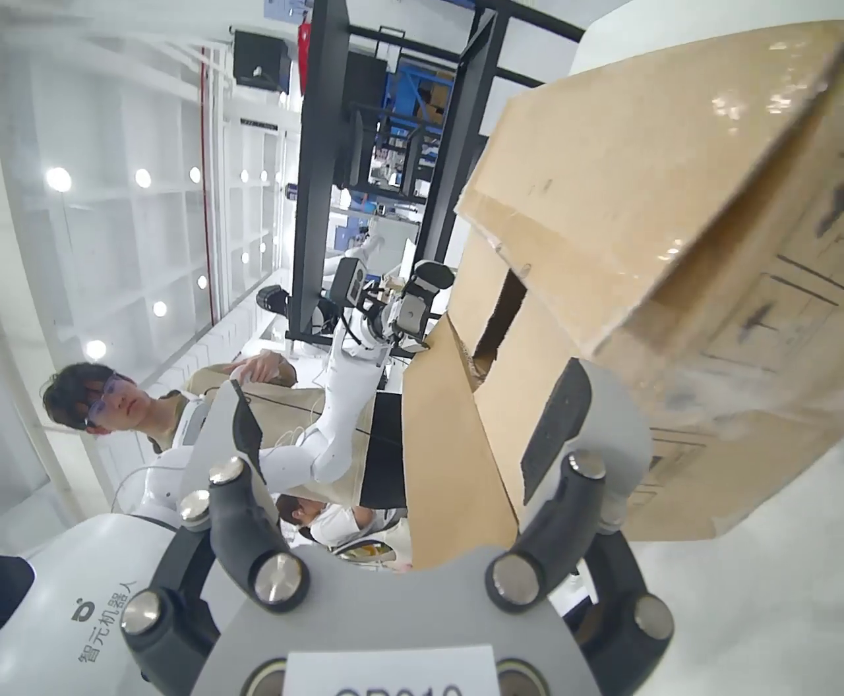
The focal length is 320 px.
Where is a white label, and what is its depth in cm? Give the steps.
Position in the image: (444, 670)
Edge pixels: (286, 670), (496, 670)
Size in pixels = 496 − 286 = 210 px
Real size ≈ 3.1 cm
Distance = focal length × real size / size in pixels = 320 × 3.1 / 210 = 4.7 cm
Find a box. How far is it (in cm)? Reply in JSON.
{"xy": [651, 209], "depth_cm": 12.0}
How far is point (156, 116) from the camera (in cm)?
353.3
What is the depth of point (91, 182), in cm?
297.8
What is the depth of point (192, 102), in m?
4.009
